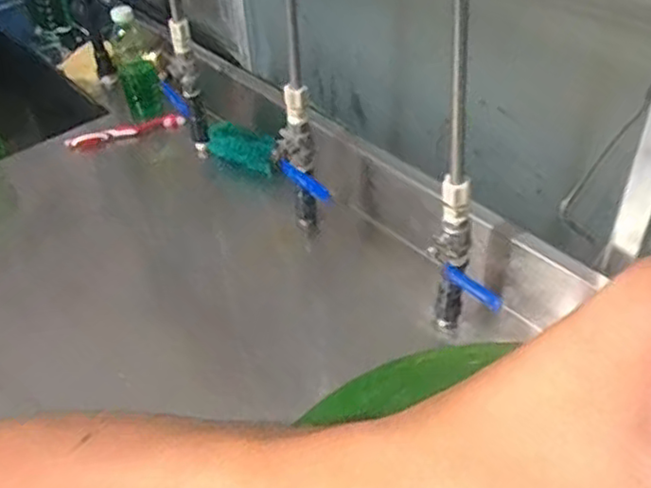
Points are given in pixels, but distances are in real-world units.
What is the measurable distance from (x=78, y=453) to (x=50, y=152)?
3.064ft

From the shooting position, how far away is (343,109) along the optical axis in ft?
3.23

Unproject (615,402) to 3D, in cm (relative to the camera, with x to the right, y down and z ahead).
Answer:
(5.7, 3.1, 13.6)

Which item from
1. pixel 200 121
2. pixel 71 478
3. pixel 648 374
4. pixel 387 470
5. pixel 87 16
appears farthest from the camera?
pixel 87 16

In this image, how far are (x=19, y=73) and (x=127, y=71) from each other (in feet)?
1.69

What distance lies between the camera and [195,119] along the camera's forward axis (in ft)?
3.33

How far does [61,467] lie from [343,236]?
71.4 centimetres

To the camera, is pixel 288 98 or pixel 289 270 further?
pixel 289 270

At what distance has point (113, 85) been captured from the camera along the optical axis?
1224mm

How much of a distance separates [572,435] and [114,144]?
42.73 inches

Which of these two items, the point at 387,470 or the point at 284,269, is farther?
the point at 284,269

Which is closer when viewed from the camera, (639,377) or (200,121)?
(639,377)

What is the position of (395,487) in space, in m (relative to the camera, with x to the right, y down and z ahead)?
(0.016, 0.054, 0.154)

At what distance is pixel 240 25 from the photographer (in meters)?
1.09

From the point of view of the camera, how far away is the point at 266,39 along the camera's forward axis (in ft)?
3.60

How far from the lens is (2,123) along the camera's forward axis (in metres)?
1.54

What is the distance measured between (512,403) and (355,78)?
83.7 centimetres

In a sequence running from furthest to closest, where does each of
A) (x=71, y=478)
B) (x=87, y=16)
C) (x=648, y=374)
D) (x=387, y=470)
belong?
(x=87, y=16)
(x=71, y=478)
(x=387, y=470)
(x=648, y=374)

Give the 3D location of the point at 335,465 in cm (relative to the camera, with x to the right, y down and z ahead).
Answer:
(0.2, 5.4, 16.9)

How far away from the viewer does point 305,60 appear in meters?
1.00

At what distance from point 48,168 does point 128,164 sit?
12.6 cm

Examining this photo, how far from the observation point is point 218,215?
114.3cm

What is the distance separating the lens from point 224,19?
119.2 cm
